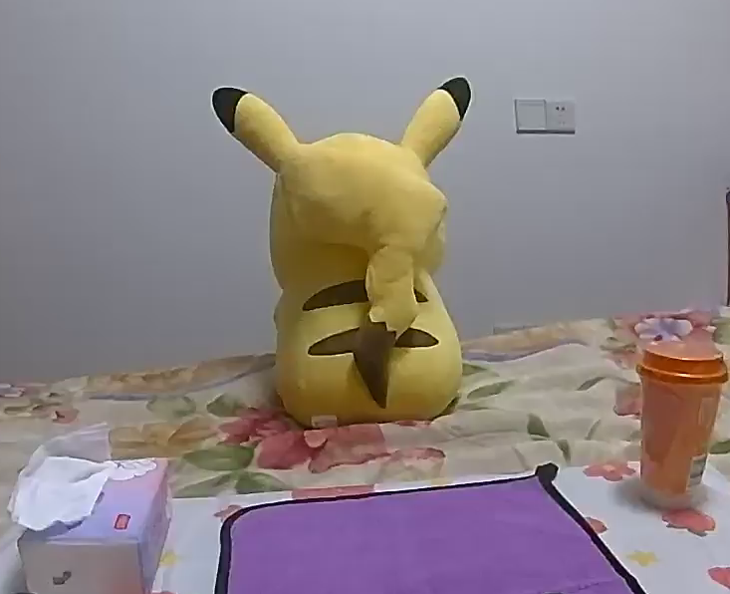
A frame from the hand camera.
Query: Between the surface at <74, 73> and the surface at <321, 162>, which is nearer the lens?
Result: It's the surface at <321, 162>.
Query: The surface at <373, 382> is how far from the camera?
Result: Approximately 2.8 ft.
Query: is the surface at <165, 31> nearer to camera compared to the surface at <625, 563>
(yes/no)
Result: no
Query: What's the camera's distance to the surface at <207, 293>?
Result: That's 6.0 ft.
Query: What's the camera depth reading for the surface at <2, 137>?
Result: 5.5 ft.
